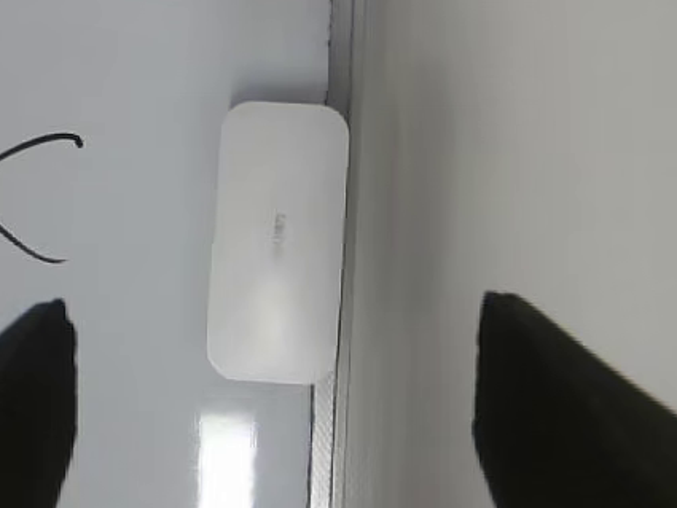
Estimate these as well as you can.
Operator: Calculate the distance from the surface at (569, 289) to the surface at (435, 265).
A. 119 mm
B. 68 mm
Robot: B. 68 mm
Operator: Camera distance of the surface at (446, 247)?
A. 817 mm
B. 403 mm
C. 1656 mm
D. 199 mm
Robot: B. 403 mm
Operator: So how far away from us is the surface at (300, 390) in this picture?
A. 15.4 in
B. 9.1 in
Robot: A. 15.4 in
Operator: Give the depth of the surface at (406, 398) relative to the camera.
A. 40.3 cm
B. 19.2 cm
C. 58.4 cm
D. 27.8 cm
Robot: A. 40.3 cm
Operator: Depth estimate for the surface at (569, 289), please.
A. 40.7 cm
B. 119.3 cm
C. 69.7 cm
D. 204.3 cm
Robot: A. 40.7 cm
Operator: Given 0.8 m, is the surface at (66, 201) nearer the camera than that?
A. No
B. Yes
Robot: B. Yes
